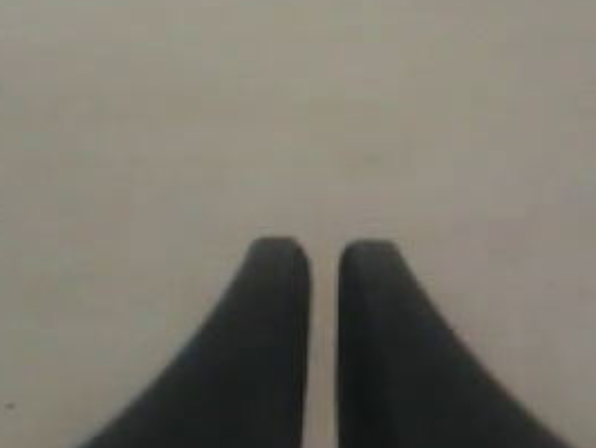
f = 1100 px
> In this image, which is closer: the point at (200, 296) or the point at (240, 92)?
Between the point at (240, 92) and the point at (200, 296), the nearer to the camera turns out to be the point at (200, 296).
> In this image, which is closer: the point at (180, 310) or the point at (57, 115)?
Between the point at (57, 115) and the point at (180, 310), the nearer to the camera turns out to be the point at (180, 310).
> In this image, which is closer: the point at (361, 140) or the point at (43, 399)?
Between the point at (43, 399) and the point at (361, 140), the nearer to the camera turns out to be the point at (43, 399).
